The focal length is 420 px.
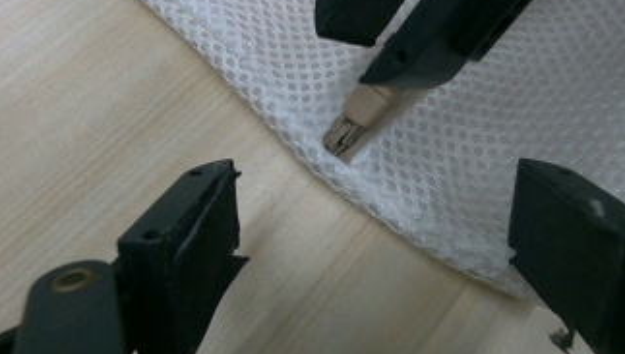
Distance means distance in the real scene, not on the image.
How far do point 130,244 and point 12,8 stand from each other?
14.0 centimetres

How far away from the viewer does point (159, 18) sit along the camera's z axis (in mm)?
151

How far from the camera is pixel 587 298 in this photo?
0.067 m

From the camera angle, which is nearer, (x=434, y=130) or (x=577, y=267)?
(x=577, y=267)

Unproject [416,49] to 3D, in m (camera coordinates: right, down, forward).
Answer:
(0.022, -0.027, 0.086)

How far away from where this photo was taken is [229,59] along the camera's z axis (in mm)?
141

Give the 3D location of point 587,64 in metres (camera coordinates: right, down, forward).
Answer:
(0.094, -0.038, 0.134)

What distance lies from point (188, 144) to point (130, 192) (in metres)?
0.022

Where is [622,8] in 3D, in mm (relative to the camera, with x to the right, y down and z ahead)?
(110, -60, 138)

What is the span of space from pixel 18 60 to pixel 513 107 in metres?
0.166

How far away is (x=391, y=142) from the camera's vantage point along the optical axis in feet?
0.424

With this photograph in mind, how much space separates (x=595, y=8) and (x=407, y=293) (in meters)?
0.122

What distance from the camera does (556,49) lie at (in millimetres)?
138

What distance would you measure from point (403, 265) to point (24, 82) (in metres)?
0.135

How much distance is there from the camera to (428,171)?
12.6cm

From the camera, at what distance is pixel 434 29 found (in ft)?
0.273

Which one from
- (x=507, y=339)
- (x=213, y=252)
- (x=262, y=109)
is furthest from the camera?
(x=262, y=109)

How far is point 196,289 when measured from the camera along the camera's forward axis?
0.074 metres

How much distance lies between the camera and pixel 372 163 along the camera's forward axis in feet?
0.419

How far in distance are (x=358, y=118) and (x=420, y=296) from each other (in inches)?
2.10

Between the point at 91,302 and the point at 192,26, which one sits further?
the point at 192,26

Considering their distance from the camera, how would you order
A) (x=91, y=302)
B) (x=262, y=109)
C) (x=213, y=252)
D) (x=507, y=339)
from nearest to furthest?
(x=91, y=302) → (x=213, y=252) → (x=507, y=339) → (x=262, y=109)

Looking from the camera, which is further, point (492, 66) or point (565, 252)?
point (492, 66)
